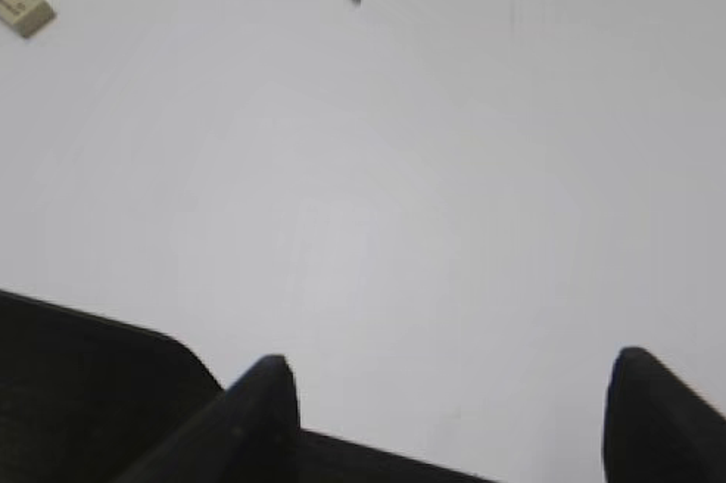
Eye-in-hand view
From the camera's view, which way, right or left, would the yellow eraser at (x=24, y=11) need to slide to meet the gripper?
A) left
B) right
=> B
If the robot was trying to centre the yellow eraser, did its aim overshoot to the left?
A) yes
B) no
=> B
